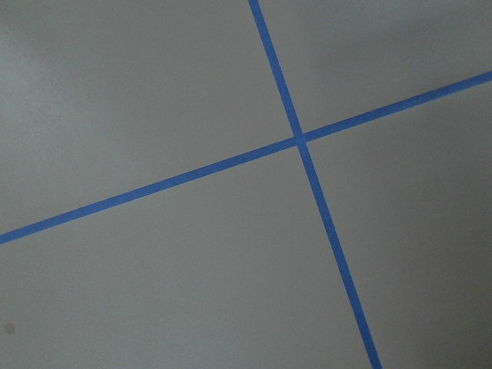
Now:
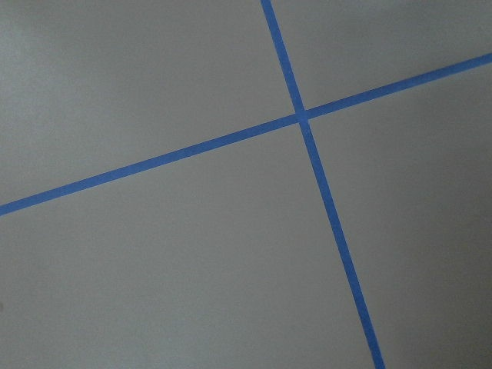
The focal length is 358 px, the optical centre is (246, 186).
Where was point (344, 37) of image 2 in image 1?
[340, 61]
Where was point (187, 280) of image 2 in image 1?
[191, 301]
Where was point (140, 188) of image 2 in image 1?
[144, 212]
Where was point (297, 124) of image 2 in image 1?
[296, 147]
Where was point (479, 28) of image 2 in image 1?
[474, 49]
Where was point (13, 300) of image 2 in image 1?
[24, 322]
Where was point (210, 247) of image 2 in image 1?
[213, 269]
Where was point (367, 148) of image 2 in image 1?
[365, 169]
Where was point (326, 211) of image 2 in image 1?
[326, 231]
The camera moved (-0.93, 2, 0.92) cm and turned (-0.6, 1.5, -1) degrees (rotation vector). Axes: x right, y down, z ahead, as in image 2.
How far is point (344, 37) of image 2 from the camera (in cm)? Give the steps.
Match in image 1: (340, 61)
Lens distortion: small
Without the rotation = (340, 61) rotated by (0.6, -1.5, 1) degrees = (333, 59)
Shift in y = 59 - 37 = 22 px
Pixels from centre = 59 - 186 = -127 px
Depth = (focal length * move down - pixels from centre * move ahead) / shift = (358 * 2 - (-127) * 0.92) / 22 = (716 - (-116.84)) / 22 = 832.84 / 22 = 37.9 cm
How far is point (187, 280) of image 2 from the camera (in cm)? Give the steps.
Match in image 1: (191, 301)
Lens distortion: small
Without the rotation = (191, 301) rotated by (0.6, -1.5, 1) degrees = (180, 296)
Shift in y = 296 - 280 = 16 px
Pixels from centre = 296 - 186 = 110 px
Depth = (focal length * move down - pixels from centre * move ahead) / shift = (358 * 2 - 110 * 0.92) / 16 = (716 - 101.2) / 16 = 614.8 / 16 = 38.4 cm
